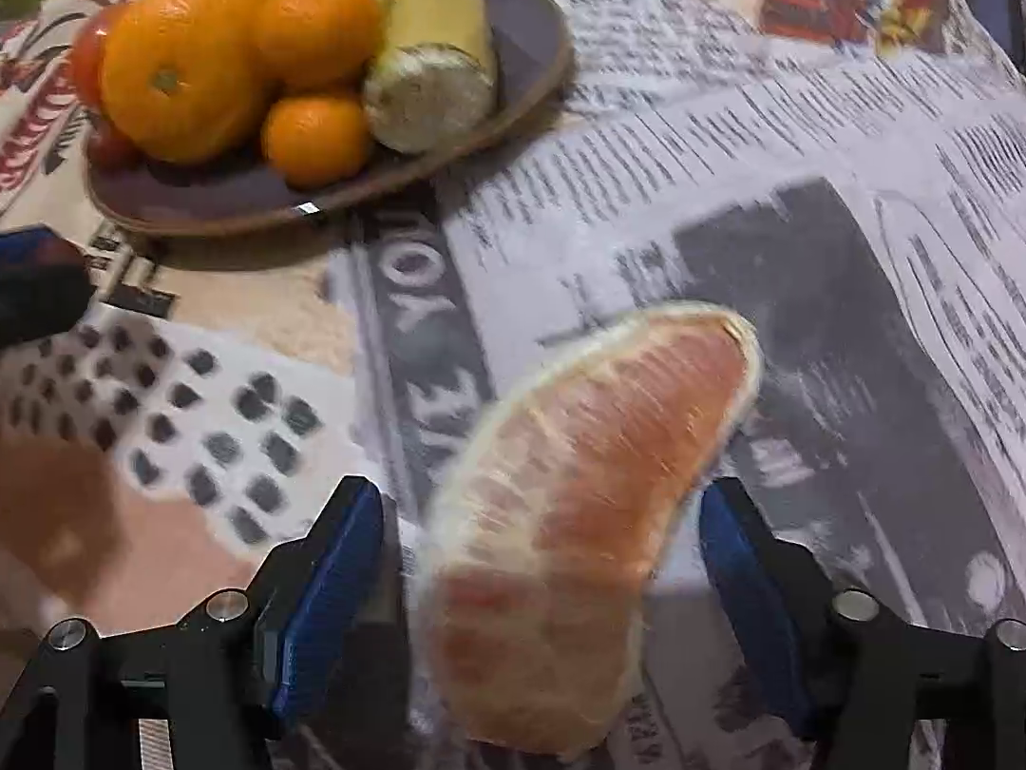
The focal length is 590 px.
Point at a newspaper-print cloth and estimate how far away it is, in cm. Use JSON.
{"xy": [841, 116], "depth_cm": 17.5}
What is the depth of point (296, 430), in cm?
13.1
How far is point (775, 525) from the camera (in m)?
0.114
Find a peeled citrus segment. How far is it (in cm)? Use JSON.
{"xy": [575, 525], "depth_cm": 10.5}
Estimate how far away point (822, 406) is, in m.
0.127
